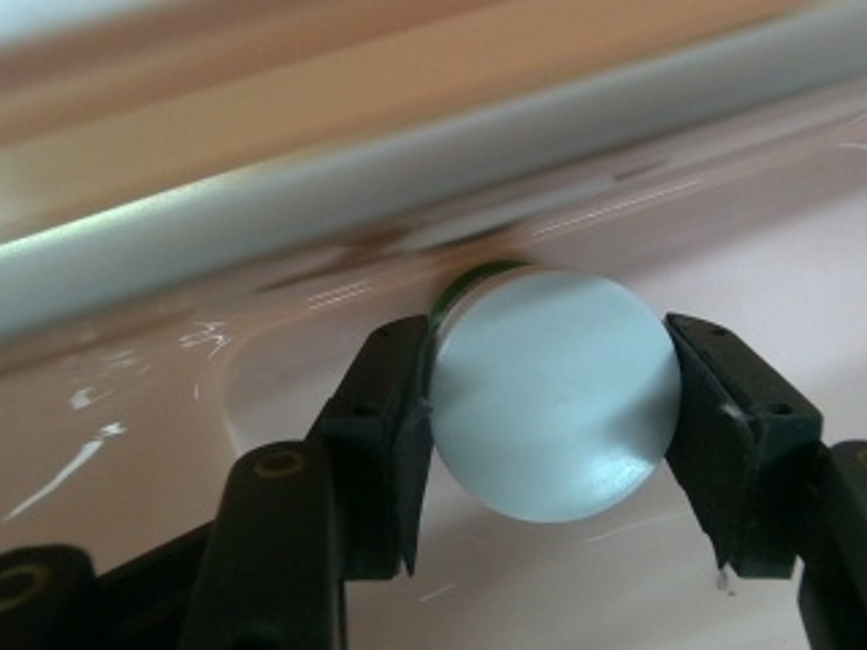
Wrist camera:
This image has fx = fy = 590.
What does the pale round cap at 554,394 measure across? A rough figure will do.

about 0.04 m

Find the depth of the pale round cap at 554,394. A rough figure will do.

about 0.09 m

